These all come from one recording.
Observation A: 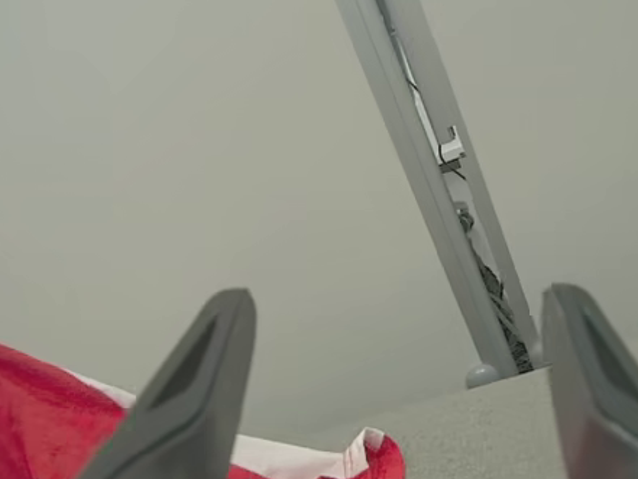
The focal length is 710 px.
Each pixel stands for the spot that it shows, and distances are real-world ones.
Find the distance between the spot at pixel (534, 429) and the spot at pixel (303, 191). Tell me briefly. About 38.8 centimeters apart.
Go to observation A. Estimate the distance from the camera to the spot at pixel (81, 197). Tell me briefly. I'd say 76.0 centimeters.
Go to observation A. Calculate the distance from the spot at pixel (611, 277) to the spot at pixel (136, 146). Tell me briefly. About 49.1 centimeters, straight-line.
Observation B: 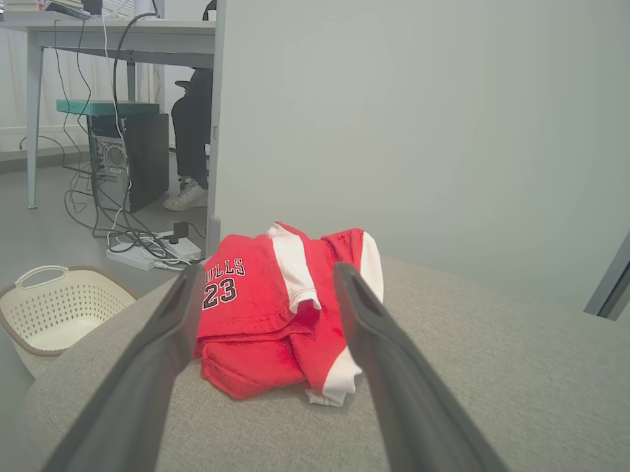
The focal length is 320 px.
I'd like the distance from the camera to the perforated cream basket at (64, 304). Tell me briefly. Maybe 72.7 centimeters.
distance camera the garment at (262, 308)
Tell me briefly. I'd estimate 29.3 centimeters.
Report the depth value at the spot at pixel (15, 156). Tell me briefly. Around 160.5 centimeters.
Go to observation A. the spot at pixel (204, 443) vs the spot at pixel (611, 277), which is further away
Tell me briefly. The farther one is the spot at pixel (611, 277).
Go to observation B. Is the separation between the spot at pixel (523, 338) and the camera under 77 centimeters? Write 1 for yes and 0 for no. 1
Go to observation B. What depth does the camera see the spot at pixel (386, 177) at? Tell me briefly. About 76.2 centimeters from the camera.
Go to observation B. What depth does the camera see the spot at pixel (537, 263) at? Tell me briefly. It's 73.0 centimeters away.
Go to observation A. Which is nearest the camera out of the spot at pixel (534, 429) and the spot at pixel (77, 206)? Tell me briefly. The spot at pixel (534, 429) is in front.
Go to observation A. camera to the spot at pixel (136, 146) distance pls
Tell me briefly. Roughly 73.3 centimeters from the viewpoint.
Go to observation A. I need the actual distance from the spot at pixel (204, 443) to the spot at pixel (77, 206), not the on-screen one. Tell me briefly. The distance is about 72.3 centimeters.
